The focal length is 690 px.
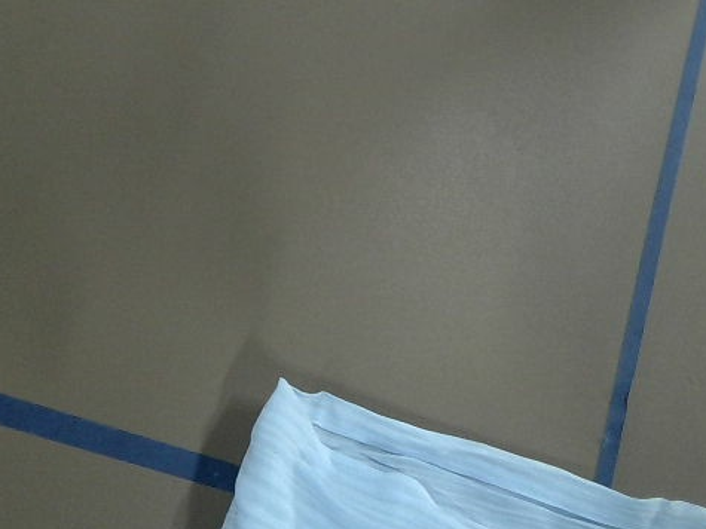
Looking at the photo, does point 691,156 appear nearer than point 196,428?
No

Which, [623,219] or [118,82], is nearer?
[118,82]

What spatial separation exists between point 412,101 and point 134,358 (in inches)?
6.09

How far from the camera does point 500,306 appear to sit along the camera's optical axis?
0.976 ft

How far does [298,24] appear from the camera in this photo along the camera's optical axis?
0.284 meters

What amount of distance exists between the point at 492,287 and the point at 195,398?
0.133 metres

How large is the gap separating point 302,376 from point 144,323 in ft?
0.202

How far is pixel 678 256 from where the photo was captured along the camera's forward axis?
33.4cm

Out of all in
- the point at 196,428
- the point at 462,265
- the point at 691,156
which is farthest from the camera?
the point at 691,156

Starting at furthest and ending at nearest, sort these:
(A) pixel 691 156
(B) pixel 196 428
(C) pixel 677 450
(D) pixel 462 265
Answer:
(A) pixel 691 156 → (C) pixel 677 450 → (D) pixel 462 265 → (B) pixel 196 428

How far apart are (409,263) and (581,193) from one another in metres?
0.094

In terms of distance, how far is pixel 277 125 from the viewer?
10.81 inches

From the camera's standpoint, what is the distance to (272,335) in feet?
0.860

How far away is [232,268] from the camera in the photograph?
0.261 metres

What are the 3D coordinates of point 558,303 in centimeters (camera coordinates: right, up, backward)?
(9.1, -1.8, -30.8)

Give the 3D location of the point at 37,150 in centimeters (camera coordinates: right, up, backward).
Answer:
(-11.1, 4.0, -24.4)

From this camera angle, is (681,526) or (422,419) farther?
(681,526)

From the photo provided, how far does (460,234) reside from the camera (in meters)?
0.296

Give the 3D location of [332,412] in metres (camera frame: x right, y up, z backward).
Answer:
(-0.008, -0.056, -0.259)

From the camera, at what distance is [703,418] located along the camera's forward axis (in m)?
0.326

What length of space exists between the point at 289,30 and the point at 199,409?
0.154m

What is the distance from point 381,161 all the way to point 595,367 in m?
0.133

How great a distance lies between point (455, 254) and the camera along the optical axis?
294mm
